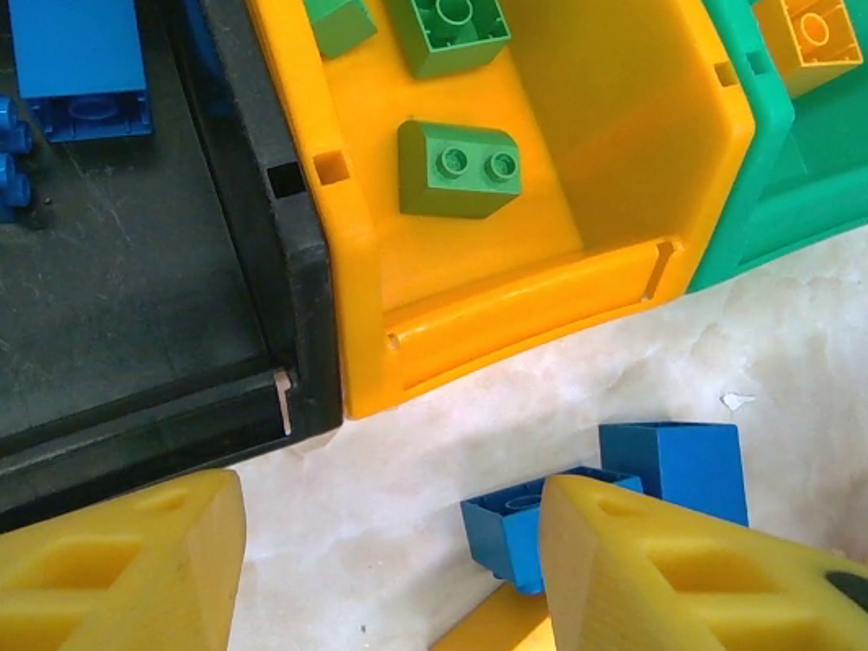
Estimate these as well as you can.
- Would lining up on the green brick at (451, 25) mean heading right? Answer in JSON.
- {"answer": true}
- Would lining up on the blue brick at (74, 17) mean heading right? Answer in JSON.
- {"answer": false}
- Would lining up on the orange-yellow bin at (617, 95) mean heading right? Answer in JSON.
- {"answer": true}
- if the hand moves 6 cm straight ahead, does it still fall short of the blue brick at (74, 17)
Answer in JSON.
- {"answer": true}
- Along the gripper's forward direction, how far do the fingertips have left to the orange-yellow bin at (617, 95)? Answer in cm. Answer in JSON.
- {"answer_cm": 13.7}
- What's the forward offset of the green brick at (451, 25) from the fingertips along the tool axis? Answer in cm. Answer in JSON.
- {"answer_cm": 16.2}
